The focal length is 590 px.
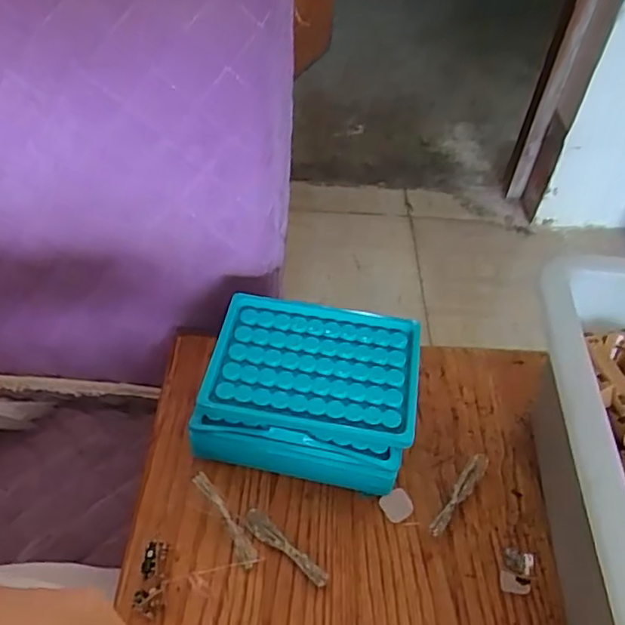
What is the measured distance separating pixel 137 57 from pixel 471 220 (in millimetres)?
1371

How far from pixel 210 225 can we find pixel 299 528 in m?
0.217

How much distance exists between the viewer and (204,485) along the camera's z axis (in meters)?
0.354

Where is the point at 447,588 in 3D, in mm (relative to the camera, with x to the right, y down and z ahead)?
(81, 164, 354)

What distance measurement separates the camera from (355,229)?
1.432 metres

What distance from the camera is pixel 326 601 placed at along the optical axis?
1.129ft

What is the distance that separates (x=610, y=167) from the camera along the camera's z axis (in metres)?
1.514

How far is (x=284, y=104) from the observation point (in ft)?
1.286

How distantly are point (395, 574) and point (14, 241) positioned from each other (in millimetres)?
345

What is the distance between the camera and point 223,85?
375mm

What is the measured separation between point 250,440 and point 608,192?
59.84 inches

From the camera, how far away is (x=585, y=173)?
5.023 ft

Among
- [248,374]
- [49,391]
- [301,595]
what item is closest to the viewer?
[301,595]

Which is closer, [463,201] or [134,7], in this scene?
[134,7]

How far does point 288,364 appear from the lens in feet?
1.283

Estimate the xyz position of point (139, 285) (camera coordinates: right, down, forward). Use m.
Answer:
(-0.133, -0.021, 0.456)

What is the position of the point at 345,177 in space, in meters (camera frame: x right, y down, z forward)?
(0.097, -0.398, 1.758)

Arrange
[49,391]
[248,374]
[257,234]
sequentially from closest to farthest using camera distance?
[248,374] < [257,234] < [49,391]

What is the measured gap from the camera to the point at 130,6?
35.5 cm

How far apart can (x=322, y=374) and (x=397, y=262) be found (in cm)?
103.7

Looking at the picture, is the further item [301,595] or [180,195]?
[180,195]

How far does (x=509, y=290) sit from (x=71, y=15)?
1213mm

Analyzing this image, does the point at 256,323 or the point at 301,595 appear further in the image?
the point at 256,323
